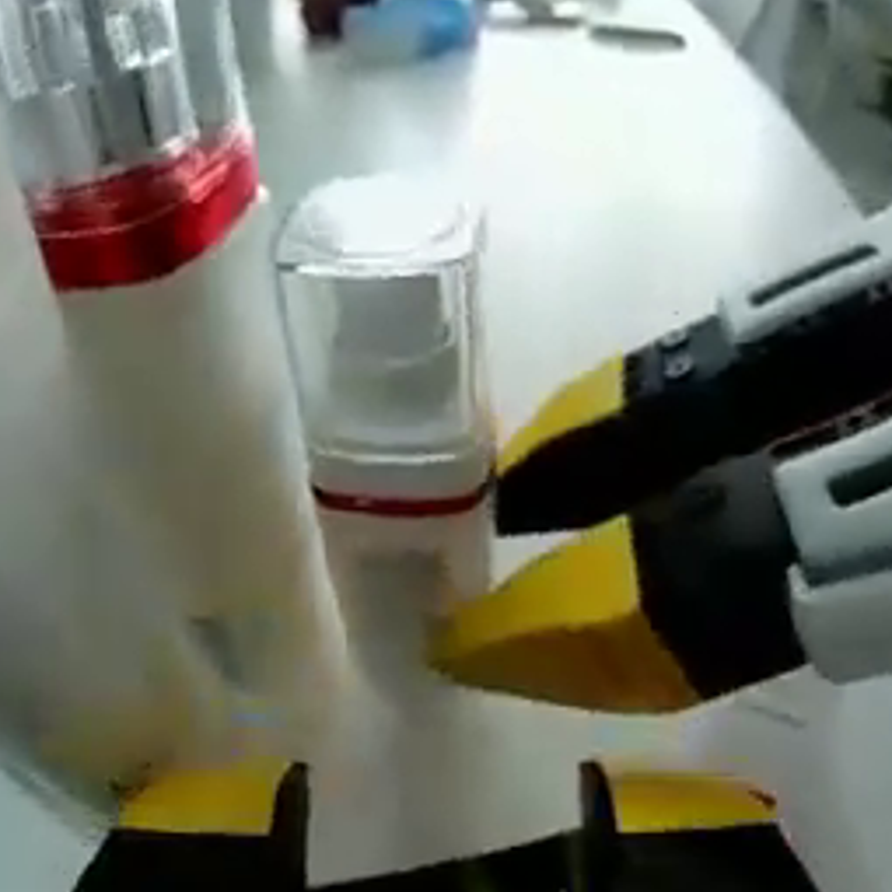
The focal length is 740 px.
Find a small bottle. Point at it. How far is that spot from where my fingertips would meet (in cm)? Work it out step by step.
Where the fingertips would meet: at (401, 734), depth ≈ 12.4 cm
Small bottle: at (379, 253), depth ≈ 9.2 cm
Ahead = object depth - fingertip depth = 9.2 - 12.4 = -3.2 cm
Right of the fingertips ≈ -0.2 cm
Down from the fingertips ≈ -7.5 cm
Straight-line distance = √(ahead² + right² + down²) = √((-3.2)² + (-0.2)² + (-7.5)²) = 8.2 cm
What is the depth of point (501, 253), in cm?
34.3
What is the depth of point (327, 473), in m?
0.111
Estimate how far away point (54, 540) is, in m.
0.078
